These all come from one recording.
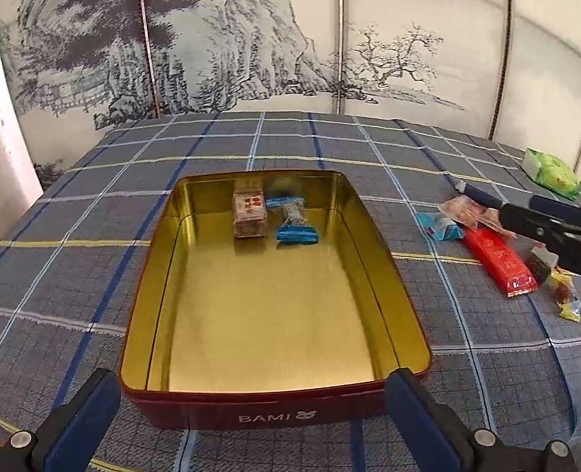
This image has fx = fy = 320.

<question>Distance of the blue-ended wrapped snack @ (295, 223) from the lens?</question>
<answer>About 31.0 cm.</answer>
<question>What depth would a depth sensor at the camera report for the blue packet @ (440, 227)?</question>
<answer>About 31.4 cm.</answer>
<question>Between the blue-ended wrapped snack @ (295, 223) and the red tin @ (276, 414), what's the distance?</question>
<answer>About 19.2 cm.</answer>
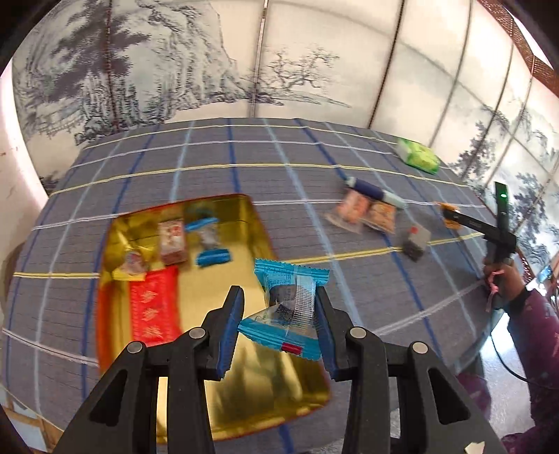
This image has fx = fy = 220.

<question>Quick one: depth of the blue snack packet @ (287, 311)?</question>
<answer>About 10.1 cm.</answer>
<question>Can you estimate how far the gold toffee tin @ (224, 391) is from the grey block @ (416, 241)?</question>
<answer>About 31.8 cm.</answer>
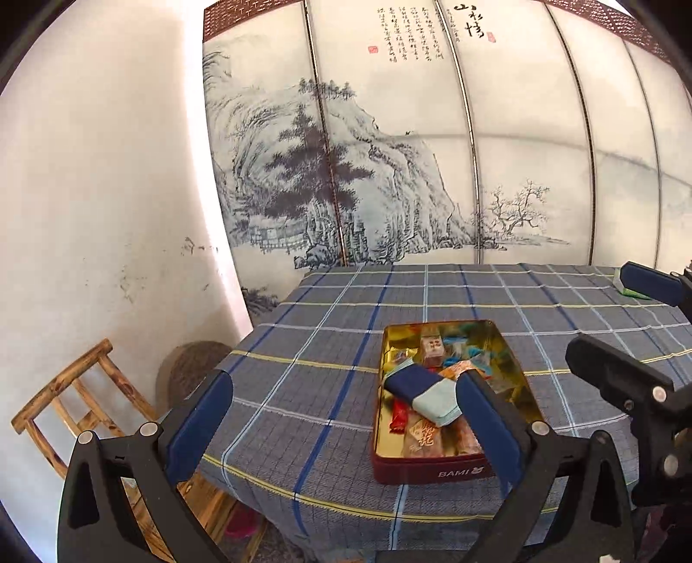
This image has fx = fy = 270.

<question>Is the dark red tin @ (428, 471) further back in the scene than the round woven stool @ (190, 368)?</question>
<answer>No.</answer>
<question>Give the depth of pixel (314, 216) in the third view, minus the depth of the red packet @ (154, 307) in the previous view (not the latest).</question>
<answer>75.3 cm.</answer>
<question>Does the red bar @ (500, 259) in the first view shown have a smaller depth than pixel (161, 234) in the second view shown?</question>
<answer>No.</answer>
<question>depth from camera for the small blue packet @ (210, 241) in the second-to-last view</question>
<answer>About 23.8 cm.</answer>
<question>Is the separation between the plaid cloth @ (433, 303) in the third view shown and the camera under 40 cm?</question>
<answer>No.</answer>
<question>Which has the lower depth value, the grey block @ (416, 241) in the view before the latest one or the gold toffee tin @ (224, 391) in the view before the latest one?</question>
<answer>The gold toffee tin.</answer>
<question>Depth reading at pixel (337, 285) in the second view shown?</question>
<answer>About 24.6 cm.</answer>
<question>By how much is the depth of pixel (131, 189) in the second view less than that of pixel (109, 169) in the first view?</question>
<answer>15.7 cm.</answer>
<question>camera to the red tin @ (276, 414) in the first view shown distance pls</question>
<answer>About 15.2 cm.</answer>
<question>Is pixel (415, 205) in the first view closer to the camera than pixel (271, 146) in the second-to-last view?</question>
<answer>Yes.</answer>
